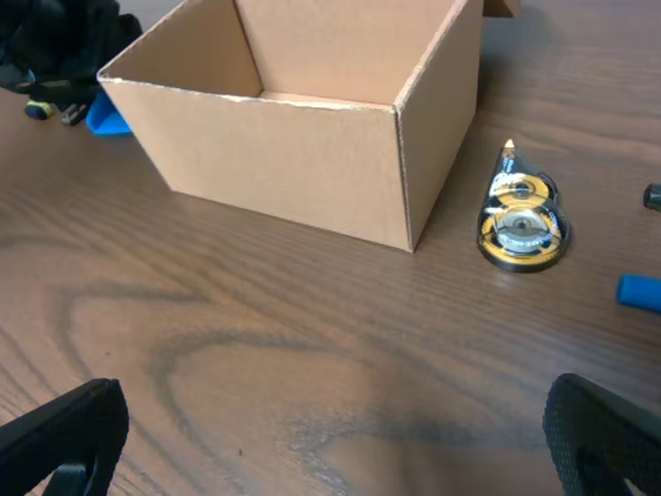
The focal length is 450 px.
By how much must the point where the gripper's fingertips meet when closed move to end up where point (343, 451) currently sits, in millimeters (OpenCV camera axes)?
(6, 57, 107)

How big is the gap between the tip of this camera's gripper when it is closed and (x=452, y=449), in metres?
0.123

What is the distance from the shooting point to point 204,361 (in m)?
0.244

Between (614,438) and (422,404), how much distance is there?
14.2 cm

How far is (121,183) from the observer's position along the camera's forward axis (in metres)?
0.359

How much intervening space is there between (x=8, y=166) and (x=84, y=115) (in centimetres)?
8.3

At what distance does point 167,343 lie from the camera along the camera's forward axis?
0.839 ft

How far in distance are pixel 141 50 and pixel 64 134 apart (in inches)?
7.77

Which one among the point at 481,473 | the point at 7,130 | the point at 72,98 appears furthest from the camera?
the point at 7,130

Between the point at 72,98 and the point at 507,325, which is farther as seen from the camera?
the point at 72,98

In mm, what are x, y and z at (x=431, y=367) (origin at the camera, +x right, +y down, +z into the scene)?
(49, 58, 217)

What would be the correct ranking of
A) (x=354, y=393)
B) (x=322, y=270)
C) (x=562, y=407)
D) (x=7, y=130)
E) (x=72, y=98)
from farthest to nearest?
1. (x=7, y=130)
2. (x=72, y=98)
3. (x=322, y=270)
4. (x=354, y=393)
5. (x=562, y=407)

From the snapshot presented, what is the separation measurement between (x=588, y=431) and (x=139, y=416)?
21.8cm

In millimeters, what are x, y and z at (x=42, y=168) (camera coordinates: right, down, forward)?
(-258, -71, 396)

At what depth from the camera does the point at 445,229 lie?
0.875 feet

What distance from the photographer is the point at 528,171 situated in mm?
269

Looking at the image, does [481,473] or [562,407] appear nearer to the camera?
[562,407]

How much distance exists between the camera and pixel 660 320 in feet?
0.685

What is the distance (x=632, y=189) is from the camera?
10.12 inches

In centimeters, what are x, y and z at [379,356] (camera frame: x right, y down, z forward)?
(2.5, 5.5, 22.6)

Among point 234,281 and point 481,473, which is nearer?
point 481,473

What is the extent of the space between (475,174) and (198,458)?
22.8cm

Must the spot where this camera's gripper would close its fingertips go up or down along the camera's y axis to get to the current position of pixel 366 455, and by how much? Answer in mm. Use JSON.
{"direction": "down", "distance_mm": 58}

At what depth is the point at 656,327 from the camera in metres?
0.207

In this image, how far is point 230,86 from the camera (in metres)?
0.360

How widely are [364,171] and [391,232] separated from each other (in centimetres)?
4.7

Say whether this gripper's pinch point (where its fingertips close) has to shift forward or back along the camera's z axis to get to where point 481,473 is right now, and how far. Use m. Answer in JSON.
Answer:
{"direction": "forward", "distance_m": 0.090}
